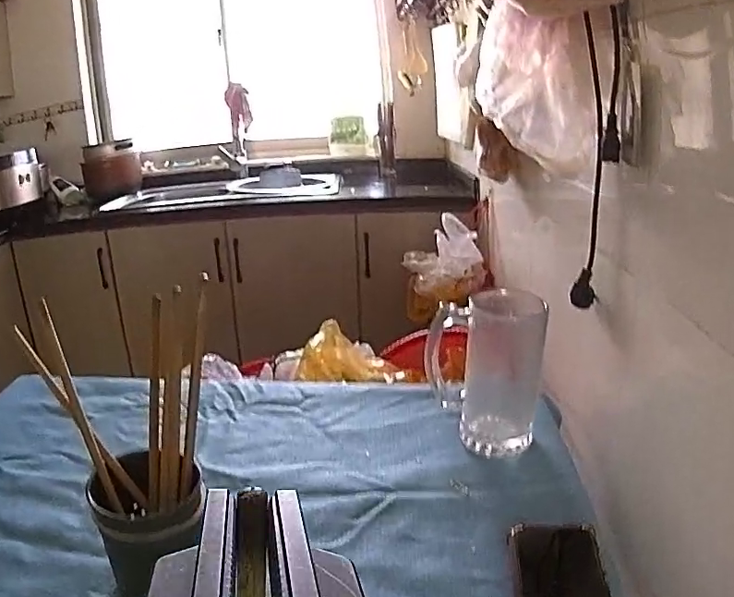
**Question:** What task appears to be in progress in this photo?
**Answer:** Handling objects on a table

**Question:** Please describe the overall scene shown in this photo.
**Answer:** The photo shows a kitchen with a table covered by a blue cloth in the foreground, on which several objects stand near a gripper. Behind the table are light-coloured cabinets, a dark countertop with a sink, and a bright window. Plastic bags and a black power cord hang along the tiled wall on the right.

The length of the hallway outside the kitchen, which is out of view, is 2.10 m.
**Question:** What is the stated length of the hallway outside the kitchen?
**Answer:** 2.10 m

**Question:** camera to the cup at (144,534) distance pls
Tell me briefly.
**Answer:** 1.0 ft, roughly.

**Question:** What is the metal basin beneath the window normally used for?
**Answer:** It is a sink, normally used for washing dishes and food.

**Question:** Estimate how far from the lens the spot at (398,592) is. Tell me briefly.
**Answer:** It's 1.3 ft away.

